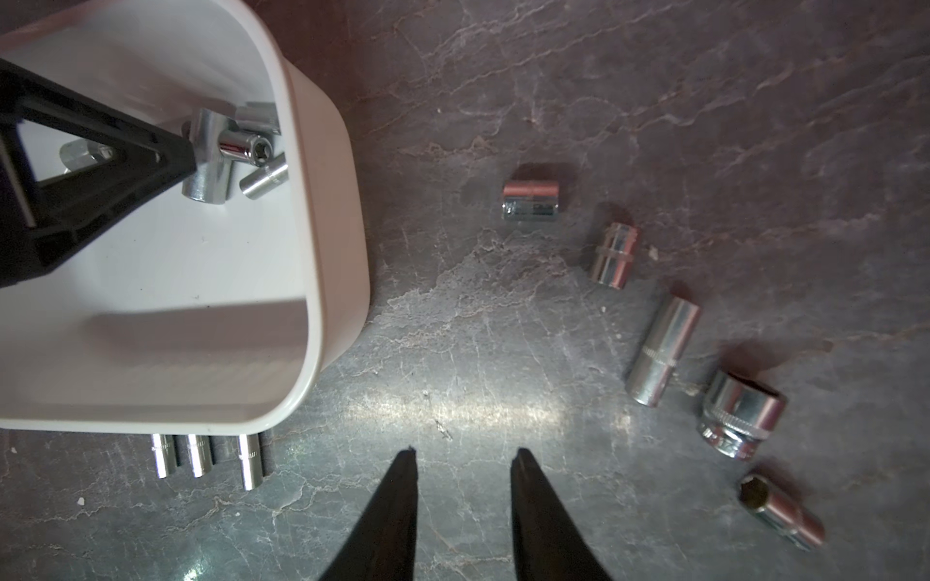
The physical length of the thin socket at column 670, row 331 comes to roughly 0.047 m.
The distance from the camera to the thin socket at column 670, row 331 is 0.143 m.
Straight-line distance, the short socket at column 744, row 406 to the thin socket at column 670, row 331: 0.037 m.
